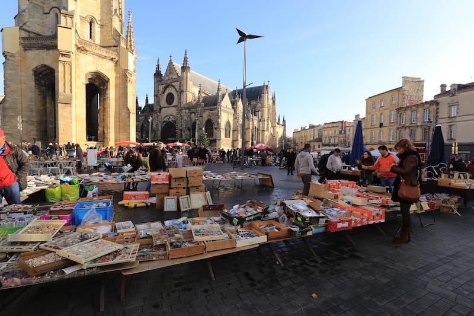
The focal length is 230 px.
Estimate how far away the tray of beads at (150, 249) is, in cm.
272.1
